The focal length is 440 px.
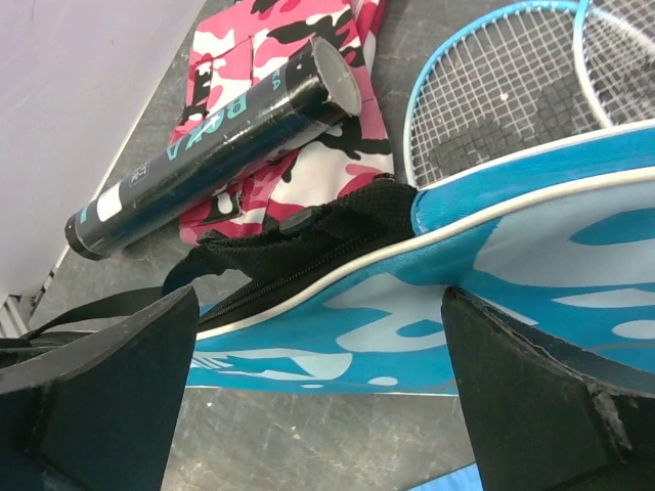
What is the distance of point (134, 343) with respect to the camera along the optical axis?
9.9 centimetres

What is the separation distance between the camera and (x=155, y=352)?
11.1 cm

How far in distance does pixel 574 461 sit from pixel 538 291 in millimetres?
81

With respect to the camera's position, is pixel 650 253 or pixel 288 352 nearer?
pixel 650 253

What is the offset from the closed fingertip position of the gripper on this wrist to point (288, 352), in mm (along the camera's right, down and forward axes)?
(-15, 31, 50)

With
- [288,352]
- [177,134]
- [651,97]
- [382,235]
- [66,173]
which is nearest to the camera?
[382,235]

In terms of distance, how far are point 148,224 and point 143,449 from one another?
16.72 inches

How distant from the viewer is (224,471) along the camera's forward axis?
1.380 ft

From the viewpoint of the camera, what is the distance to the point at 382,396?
1.178 feet

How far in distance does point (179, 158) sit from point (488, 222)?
0.37 meters

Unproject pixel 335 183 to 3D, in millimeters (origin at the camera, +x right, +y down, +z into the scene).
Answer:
(7, -56, 398)

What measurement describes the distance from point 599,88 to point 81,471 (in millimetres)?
376

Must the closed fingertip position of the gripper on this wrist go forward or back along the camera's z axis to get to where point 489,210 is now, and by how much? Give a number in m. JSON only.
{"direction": "back", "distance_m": 0.036}

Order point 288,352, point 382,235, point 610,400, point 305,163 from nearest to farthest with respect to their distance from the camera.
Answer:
point 610,400 → point 382,235 → point 288,352 → point 305,163

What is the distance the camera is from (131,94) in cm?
68.2

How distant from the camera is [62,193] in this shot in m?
0.69

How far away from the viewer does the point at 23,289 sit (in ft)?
2.37

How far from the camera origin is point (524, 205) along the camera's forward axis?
10.9 centimetres

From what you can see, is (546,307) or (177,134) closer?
(546,307)

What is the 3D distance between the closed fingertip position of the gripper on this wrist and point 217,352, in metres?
0.07

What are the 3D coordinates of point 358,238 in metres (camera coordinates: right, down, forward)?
(0.010, -0.002, 0.143)

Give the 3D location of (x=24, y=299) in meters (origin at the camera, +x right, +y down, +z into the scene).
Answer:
(-0.491, 0.087, 0.706)

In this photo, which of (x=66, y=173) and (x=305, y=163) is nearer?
(x=305, y=163)

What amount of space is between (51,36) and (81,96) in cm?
8.5

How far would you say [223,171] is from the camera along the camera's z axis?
416mm

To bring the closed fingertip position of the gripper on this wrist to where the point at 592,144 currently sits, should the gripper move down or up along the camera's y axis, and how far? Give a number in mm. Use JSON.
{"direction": "up", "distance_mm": 41}

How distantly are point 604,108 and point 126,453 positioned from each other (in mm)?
354
